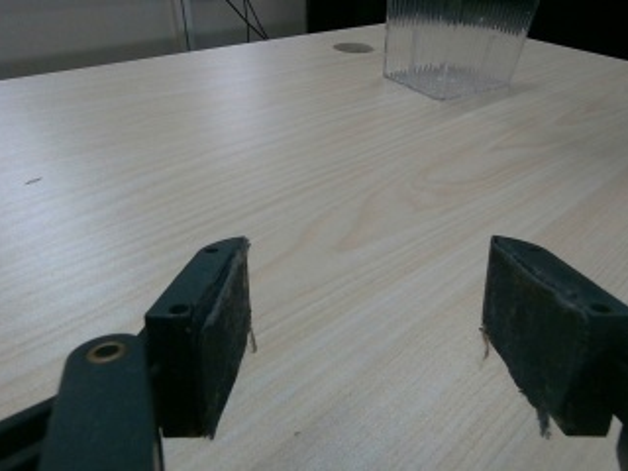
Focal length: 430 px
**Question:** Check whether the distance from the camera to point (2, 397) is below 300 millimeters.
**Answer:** Yes.

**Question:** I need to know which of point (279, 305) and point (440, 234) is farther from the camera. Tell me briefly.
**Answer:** My answer is point (440, 234).

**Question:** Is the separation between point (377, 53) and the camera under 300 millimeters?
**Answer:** No.

